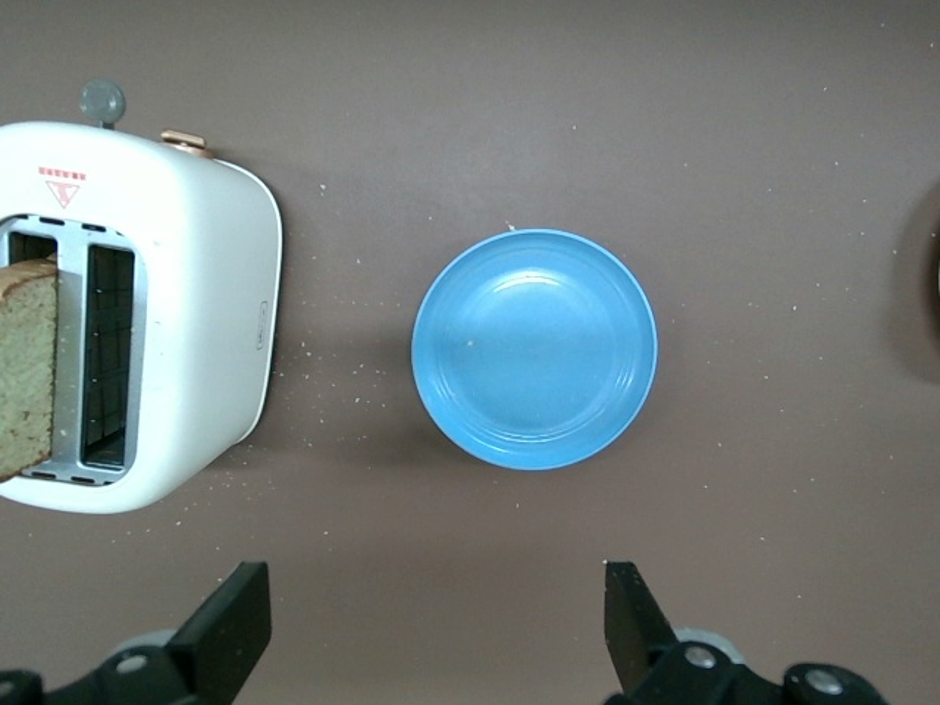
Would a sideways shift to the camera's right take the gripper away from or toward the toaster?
away from
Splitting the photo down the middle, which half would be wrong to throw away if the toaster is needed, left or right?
left
